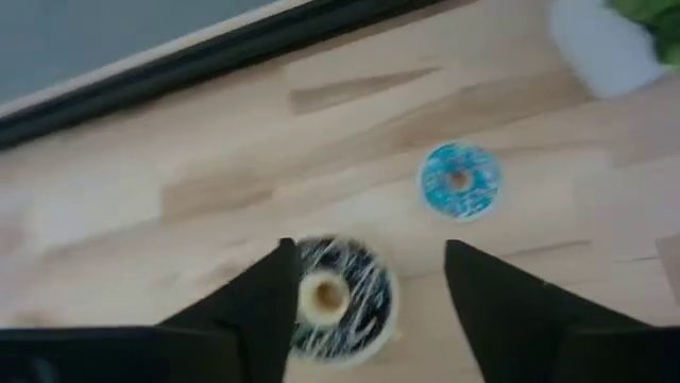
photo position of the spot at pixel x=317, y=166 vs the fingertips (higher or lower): higher
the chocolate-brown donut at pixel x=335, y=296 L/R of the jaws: left
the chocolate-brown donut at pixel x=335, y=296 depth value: 8.0 inches
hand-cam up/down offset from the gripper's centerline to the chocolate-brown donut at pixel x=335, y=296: down 2.8 inches
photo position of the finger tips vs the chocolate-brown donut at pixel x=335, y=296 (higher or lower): higher
